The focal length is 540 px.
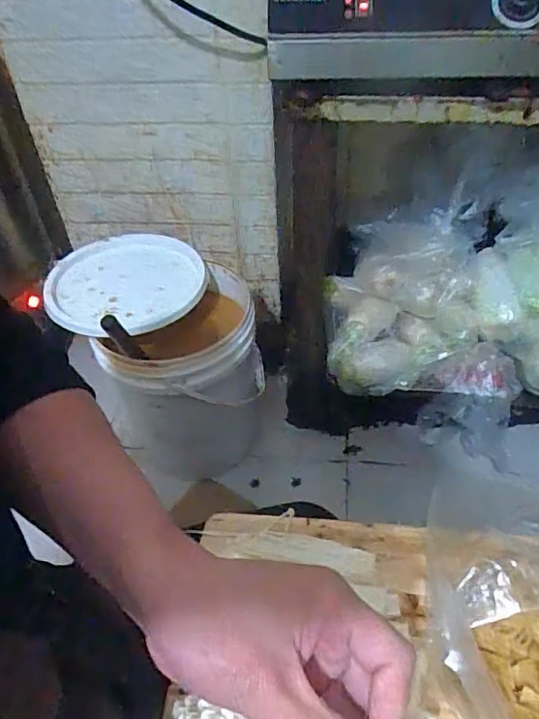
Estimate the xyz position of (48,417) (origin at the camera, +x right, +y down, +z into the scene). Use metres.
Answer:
(-0.144, 0.037, 0.356)

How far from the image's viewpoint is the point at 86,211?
1365mm

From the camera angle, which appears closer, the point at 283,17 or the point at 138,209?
the point at 283,17

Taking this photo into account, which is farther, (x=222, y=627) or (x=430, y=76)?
(x=430, y=76)

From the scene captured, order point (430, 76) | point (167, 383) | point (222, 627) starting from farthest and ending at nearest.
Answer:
point (167, 383), point (430, 76), point (222, 627)

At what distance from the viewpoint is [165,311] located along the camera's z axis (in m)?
1.104

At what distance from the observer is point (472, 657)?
471 mm

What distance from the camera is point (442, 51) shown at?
642 mm

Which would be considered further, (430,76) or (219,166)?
(219,166)

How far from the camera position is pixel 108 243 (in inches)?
49.64

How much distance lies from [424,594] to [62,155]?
115.7 centimetres

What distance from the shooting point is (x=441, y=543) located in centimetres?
59.0

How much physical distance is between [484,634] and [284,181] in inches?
40.78

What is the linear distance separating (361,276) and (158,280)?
1.497ft

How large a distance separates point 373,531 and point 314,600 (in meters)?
0.377

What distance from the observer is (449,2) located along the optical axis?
67.5 cm

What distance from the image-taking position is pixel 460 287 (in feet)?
3.778

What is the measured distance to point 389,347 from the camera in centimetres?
114.7

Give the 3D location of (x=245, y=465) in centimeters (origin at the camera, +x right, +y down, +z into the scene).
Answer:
(-6.3, 27.9, 142.7)

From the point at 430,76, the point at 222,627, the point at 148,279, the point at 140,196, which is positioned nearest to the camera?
the point at 222,627

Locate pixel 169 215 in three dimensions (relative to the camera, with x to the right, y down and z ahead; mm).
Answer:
(-248, -359, 1341)

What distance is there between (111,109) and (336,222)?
0.585 meters

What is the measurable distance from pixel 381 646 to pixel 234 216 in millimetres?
1186
